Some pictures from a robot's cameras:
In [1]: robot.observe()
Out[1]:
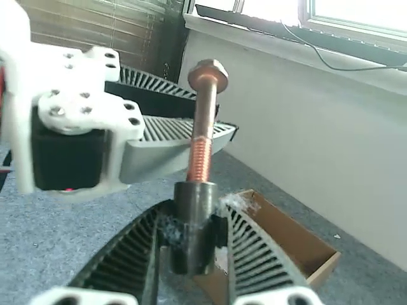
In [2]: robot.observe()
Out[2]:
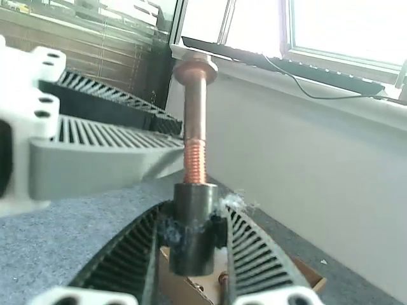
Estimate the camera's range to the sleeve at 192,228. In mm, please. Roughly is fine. 104
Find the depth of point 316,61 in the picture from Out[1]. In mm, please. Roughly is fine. 456
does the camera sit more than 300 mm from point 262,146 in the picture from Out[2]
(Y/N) Y.
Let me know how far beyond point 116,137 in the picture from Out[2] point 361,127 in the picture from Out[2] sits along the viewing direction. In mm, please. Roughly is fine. 335
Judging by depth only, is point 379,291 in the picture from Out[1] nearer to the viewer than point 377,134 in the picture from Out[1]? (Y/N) Y.
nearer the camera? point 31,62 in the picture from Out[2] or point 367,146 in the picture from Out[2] point 31,62 in the picture from Out[2]
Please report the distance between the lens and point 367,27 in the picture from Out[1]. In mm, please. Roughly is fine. 809
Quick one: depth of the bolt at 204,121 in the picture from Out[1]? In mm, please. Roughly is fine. 128
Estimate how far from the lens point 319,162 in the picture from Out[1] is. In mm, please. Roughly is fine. 517
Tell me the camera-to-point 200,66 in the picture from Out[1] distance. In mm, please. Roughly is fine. 138
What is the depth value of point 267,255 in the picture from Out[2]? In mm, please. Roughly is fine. 90
